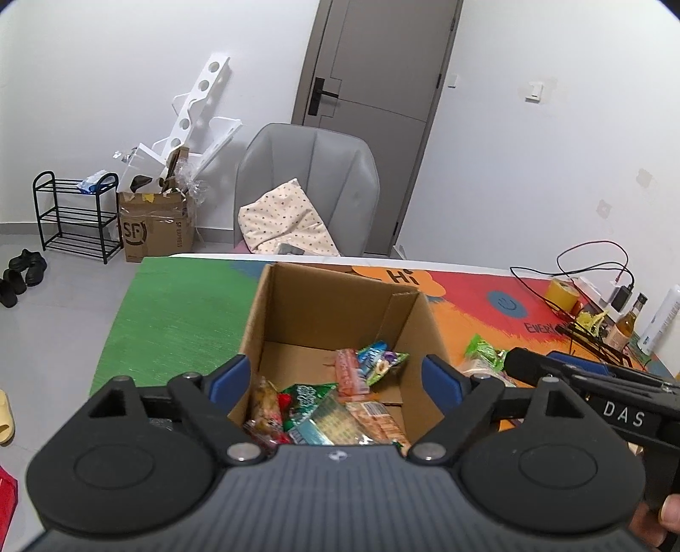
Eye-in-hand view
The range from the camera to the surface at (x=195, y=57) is 4.2 ft.
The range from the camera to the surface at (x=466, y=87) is 4.8 ft.
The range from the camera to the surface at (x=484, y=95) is 4.3 ft.
